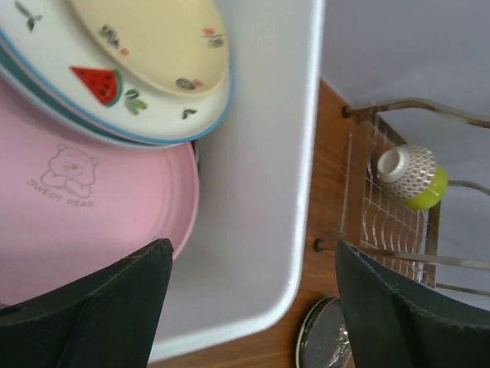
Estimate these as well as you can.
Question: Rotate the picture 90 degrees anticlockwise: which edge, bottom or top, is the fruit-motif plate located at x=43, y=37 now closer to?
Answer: Bottom.

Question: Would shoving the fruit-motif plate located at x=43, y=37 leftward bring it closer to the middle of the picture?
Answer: No.

